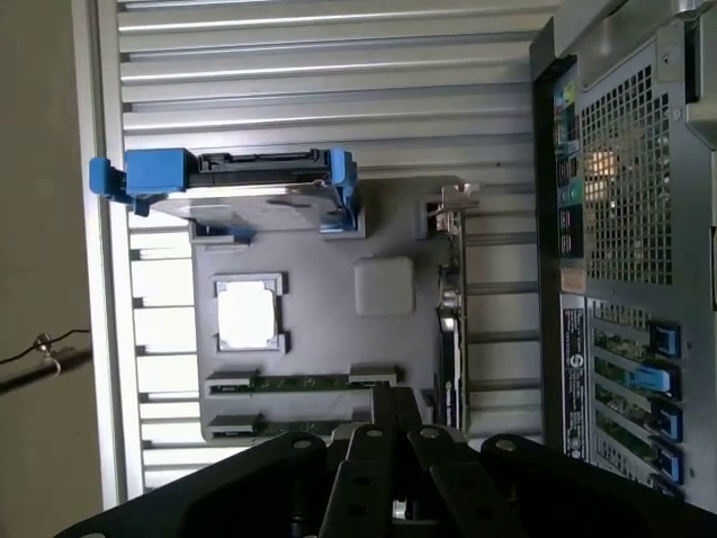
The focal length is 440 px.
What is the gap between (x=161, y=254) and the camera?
36.5 cm

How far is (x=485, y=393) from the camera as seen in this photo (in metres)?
0.358

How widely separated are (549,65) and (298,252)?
22.6 centimetres

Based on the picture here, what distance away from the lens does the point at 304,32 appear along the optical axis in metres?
0.357

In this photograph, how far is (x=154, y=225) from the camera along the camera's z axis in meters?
0.363

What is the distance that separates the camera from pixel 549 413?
1.118 feet

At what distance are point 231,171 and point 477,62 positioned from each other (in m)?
0.245

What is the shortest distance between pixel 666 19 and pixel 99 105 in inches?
15.48

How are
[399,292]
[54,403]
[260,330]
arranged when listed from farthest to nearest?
[54,403], [260,330], [399,292]

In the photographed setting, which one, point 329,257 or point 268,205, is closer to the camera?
point 268,205

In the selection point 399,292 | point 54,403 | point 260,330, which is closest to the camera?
point 399,292

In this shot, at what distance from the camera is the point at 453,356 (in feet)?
0.908

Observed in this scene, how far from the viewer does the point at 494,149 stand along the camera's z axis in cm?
35.3

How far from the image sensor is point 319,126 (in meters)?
0.359

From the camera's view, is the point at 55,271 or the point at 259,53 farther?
the point at 55,271

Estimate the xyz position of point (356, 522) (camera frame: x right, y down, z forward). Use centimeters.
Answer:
(0.0, 4.2, 7.1)

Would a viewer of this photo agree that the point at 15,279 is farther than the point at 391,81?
Yes

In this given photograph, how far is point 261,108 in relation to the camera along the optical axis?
0.360 meters

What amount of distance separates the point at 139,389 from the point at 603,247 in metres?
0.368

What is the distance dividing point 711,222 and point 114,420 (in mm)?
423

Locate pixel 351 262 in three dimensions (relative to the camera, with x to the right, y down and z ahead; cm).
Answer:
(-0.5, -0.5, 35.0)

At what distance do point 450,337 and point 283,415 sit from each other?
0.161 m

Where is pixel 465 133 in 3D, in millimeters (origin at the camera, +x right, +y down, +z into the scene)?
(85, -108, 354)
